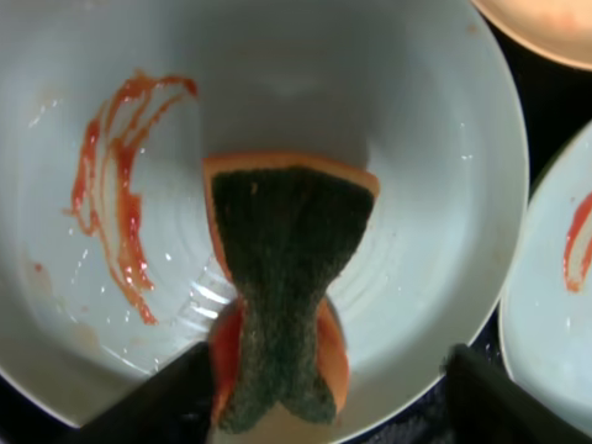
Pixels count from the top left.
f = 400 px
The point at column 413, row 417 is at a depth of 7 inches.
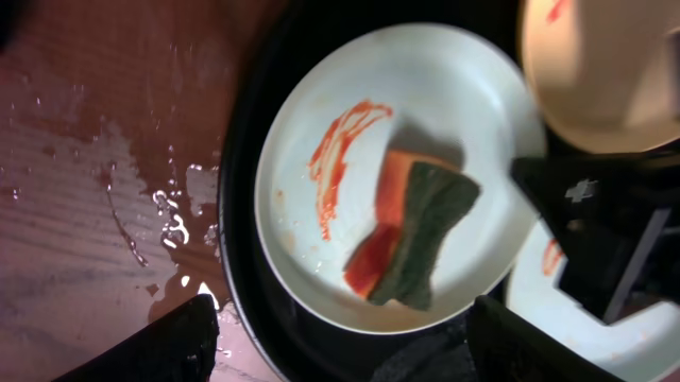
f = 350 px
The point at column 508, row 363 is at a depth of 3 inches.
